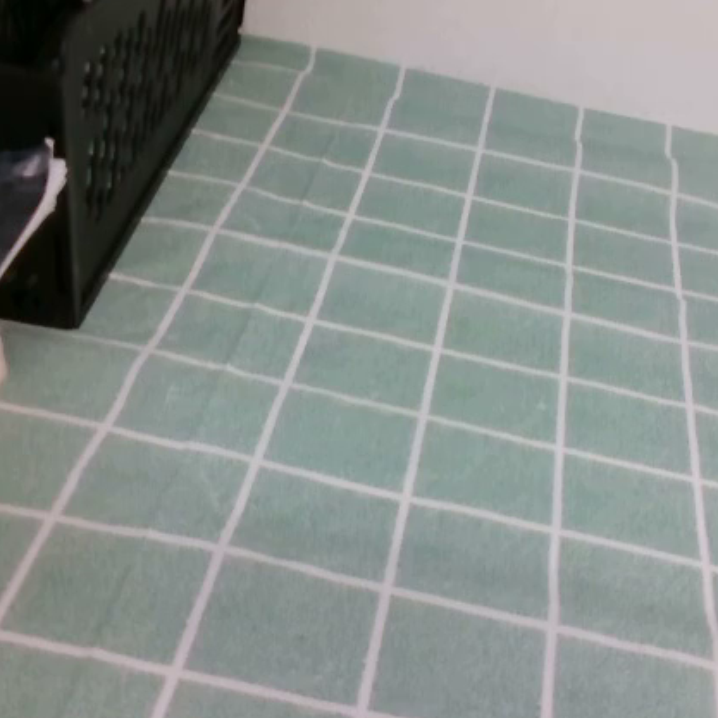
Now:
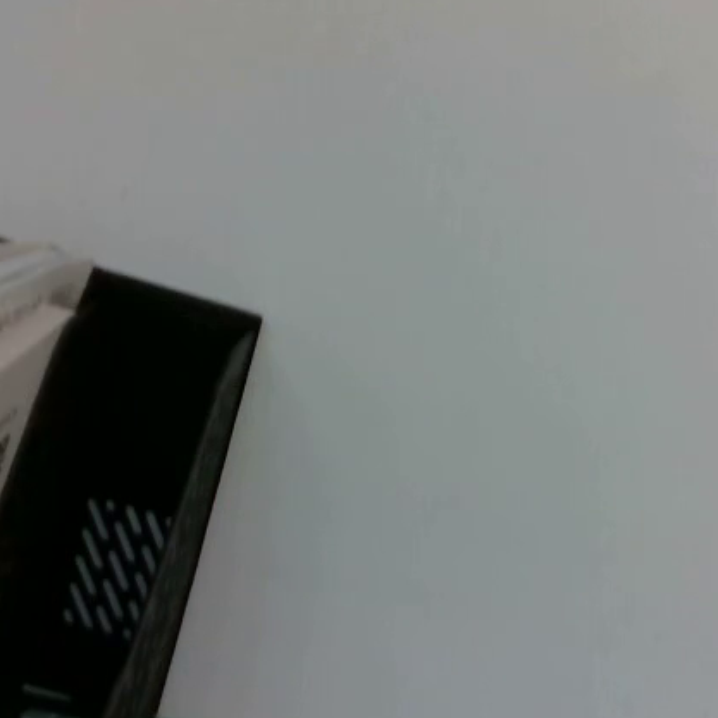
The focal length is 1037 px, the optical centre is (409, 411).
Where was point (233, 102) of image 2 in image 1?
out of view
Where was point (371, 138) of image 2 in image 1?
out of view
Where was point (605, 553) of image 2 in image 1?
out of view
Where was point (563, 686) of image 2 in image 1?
out of view
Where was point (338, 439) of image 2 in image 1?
out of view
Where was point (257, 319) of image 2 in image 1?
out of view
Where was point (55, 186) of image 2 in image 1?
out of view
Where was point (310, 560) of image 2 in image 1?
out of view
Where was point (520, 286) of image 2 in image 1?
out of view
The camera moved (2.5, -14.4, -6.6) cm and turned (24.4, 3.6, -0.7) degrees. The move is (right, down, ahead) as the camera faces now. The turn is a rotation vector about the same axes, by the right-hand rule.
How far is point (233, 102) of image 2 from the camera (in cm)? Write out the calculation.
In image 1: out of view, so can't triangulate
Depth ≈ 50.0 cm
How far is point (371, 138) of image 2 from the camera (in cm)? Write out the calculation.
In image 1: out of view, so can't triangulate
Depth ≈ 50.1 cm
